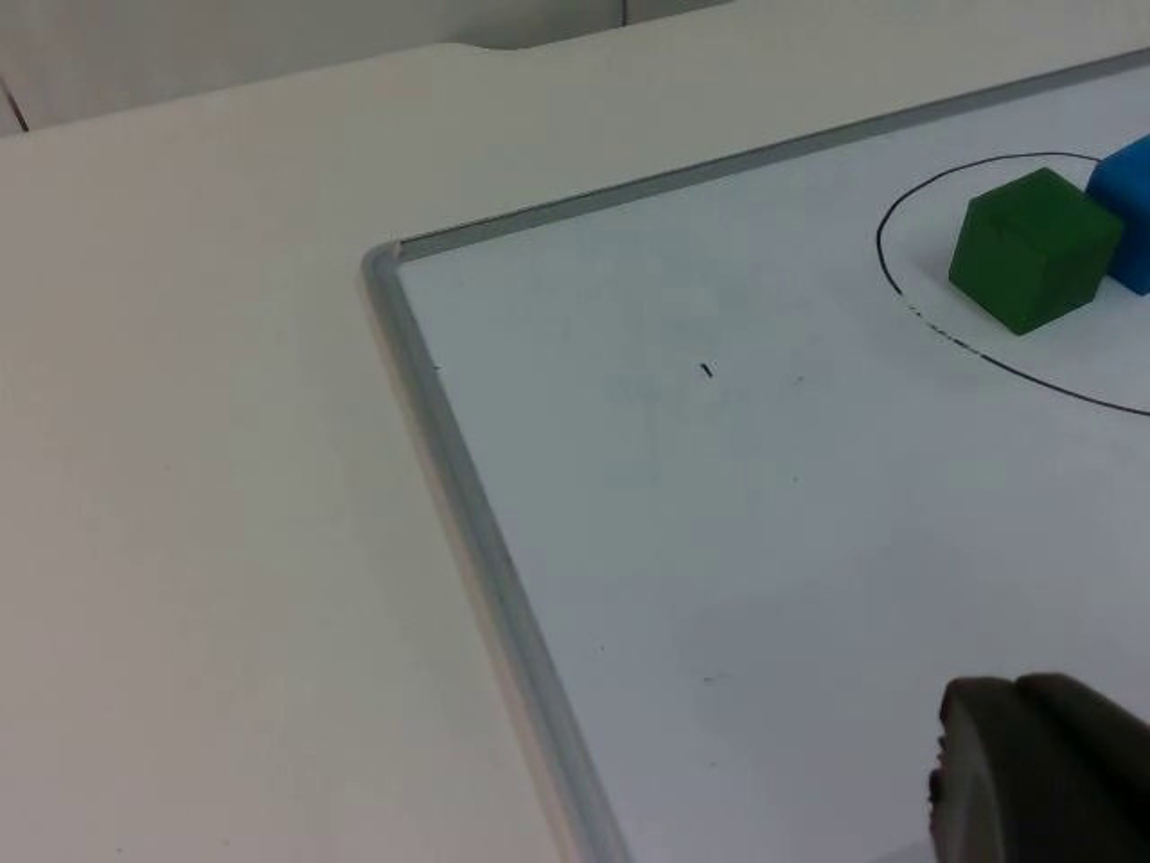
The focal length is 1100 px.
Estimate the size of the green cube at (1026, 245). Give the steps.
Actual span ≈ 7.7 cm
Edge pixels: (971, 204), (1093, 296)
Span in pixels = √((1093 − 971)² + (296 − 204)²) = 153 px
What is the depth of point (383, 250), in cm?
59.2
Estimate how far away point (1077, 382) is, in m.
0.512
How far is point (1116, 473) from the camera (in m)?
0.478
